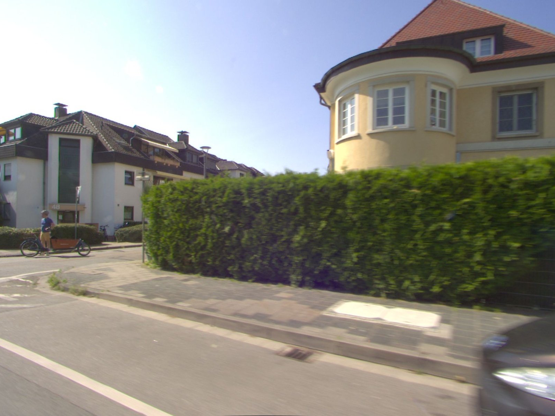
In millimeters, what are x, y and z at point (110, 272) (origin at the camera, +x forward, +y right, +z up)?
(8877, -4454, -1652)

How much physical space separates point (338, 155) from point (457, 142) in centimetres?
461

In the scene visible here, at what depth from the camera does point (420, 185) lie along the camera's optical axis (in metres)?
6.37

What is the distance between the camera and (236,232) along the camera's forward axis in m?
8.24

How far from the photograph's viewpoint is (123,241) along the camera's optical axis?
67.7 feet

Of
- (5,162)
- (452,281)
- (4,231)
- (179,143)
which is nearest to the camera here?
(452,281)

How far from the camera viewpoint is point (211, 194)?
341 inches

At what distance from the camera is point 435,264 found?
20.3 ft

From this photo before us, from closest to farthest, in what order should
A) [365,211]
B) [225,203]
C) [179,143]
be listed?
[365,211], [225,203], [179,143]

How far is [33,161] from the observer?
2493cm

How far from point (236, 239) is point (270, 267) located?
109 cm

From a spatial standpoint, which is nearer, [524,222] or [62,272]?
[524,222]

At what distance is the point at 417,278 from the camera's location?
6.32 m

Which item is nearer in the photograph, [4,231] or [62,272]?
[62,272]

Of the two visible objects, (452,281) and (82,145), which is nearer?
(452,281)

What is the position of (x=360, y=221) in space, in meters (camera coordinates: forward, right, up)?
(6.85, 1.64, -0.26)

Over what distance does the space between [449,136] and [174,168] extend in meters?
25.8

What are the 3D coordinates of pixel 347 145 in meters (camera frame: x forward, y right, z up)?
(13.69, 2.75, 2.37)

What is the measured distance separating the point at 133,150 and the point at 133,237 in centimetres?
1061

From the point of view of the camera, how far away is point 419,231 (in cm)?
637

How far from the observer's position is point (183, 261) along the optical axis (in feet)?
30.1

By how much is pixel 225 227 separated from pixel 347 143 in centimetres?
735

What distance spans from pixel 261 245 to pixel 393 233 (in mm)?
2908
